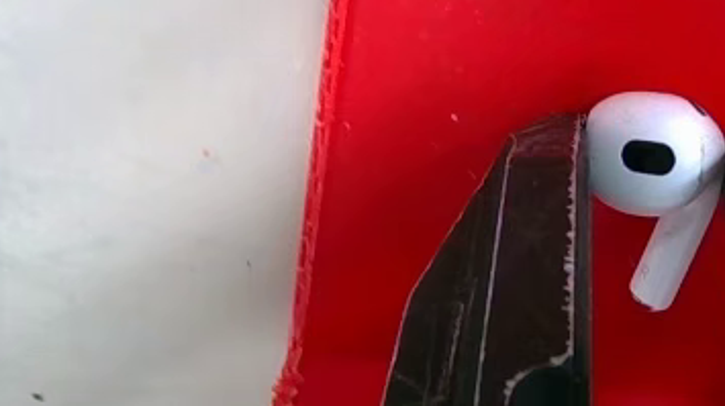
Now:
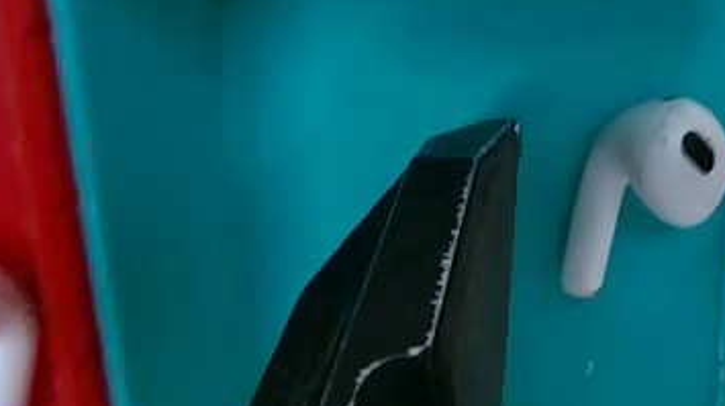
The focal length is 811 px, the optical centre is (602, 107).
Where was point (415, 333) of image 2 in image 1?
on the gripper
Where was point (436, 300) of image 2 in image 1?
on the gripper
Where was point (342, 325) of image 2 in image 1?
on the gripper
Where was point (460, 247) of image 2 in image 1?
on the gripper
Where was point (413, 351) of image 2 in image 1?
on the gripper
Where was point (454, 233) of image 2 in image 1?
on the gripper
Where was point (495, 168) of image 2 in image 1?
on the gripper
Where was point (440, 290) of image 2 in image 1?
on the gripper
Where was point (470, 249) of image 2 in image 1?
on the gripper
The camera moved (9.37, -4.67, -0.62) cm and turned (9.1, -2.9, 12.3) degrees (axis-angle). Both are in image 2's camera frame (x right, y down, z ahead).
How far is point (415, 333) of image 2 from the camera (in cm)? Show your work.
Match in image 1: it moves with the camera, so can't triangulate
Estimated depth: about 6.1 cm
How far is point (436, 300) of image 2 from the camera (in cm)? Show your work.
Match in image 1: it moves with the camera, so can't triangulate
Estimated depth: about 6.3 cm
